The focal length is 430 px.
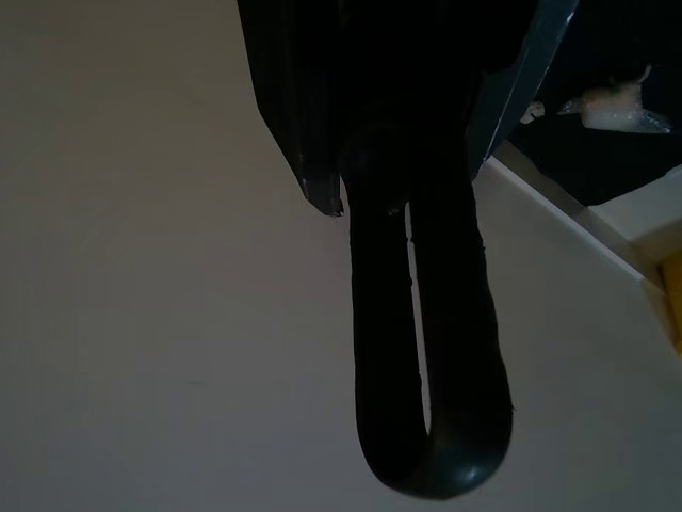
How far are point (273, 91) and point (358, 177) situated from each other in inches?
0.75

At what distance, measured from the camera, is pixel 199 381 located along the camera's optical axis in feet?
1.125

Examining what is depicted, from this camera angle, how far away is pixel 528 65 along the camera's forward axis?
63 millimetres

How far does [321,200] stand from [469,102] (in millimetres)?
33

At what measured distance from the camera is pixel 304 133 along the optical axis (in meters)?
0.070

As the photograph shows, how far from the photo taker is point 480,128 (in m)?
0.072

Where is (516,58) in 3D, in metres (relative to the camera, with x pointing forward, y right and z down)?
(0.061, 0.025, -0.028)

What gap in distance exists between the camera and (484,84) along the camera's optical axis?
0.213 ft

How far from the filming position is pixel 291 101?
66 millimetres

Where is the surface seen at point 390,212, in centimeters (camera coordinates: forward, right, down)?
(6.7, 0.8, -0.6)

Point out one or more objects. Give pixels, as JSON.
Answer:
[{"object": "looped black handle", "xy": [431, 352]}]

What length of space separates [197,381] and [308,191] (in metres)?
0.303

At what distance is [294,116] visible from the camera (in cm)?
6.8

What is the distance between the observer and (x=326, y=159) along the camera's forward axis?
7.4 cm

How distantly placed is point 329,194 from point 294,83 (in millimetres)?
25
